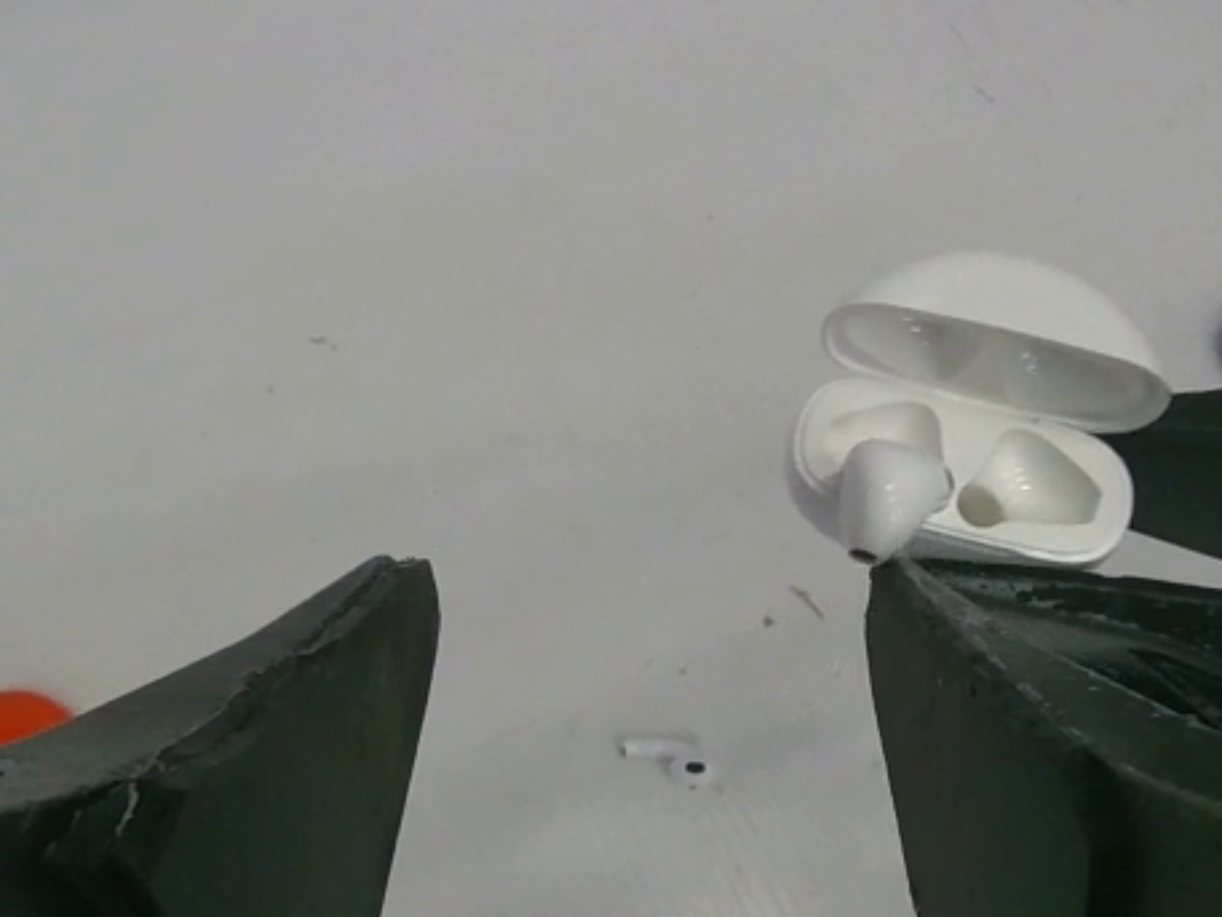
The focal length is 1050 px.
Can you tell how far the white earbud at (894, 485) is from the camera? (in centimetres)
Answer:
14.4 centimetres
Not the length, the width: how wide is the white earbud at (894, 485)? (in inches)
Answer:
0.5 inches
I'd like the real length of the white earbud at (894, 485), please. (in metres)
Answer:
0.018 metres
